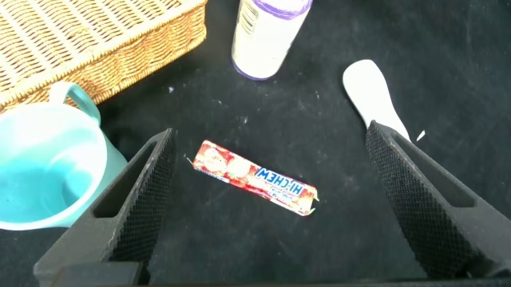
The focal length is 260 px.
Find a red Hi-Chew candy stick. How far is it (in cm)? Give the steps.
Position in the image: (219, 163)
Edges: (197, 153), (311, 202)
Span in the image = sqrt((311 - 197)^2 + (202 - 153)^2) = 124 px
Real span ≈ 12.4 cm
Distance from the camera = focal length * real span / span in the image = 260 * 12.4 / 124 = 26.0 cm
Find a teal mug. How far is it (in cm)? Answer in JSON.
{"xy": [62, 162], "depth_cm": 23.2}
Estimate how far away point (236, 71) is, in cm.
31.3
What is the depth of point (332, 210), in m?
0.277
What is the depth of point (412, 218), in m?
0.089
